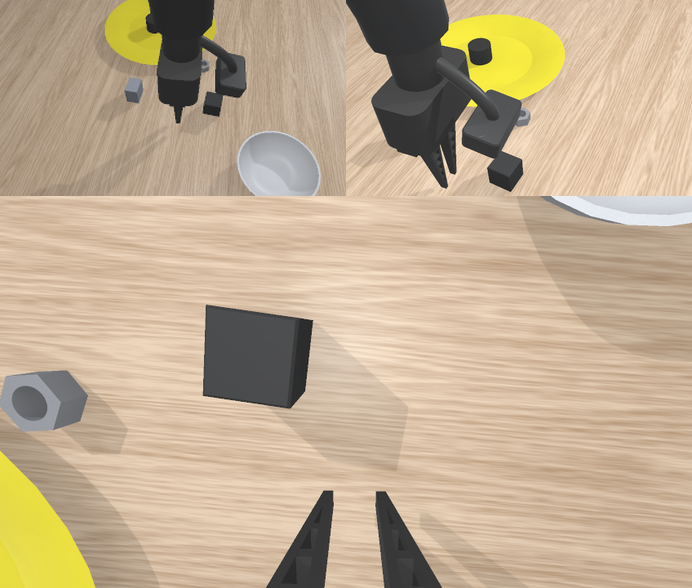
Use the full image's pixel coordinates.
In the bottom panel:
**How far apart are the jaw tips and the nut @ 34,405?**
roughly 16 cm

